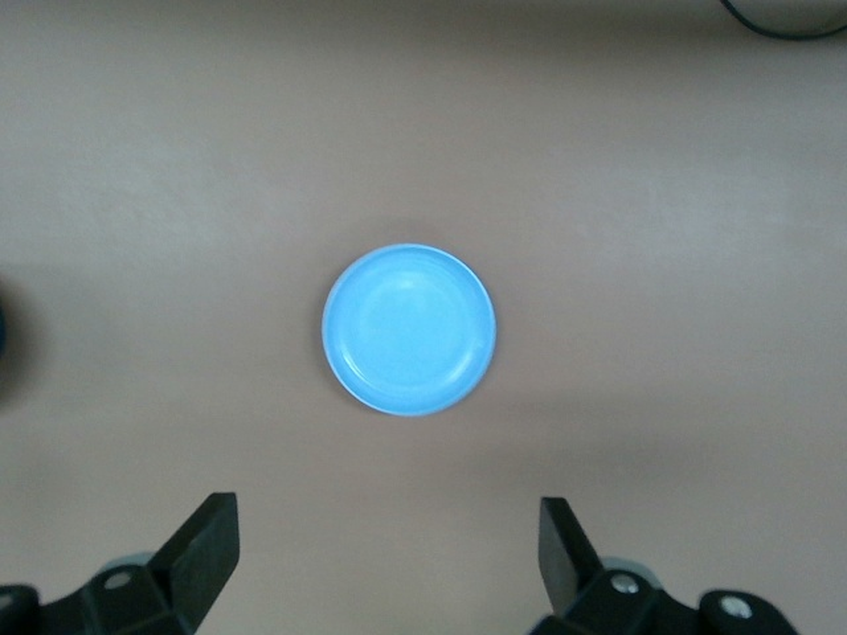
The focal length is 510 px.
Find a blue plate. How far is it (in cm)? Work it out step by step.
Position in the image: (410, 327)
Edge pixels: (323, 330), (495, 330)
Apparent span = 495 − 323 = 172 px
Actual span ≈ 20.1 cm
Distance from the camera = focal length × actual span / apparent span = 510 × 20.1 / 172 = 59.6 cm
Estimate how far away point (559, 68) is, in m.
0.61
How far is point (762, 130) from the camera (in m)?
0.64
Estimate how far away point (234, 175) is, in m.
0.58
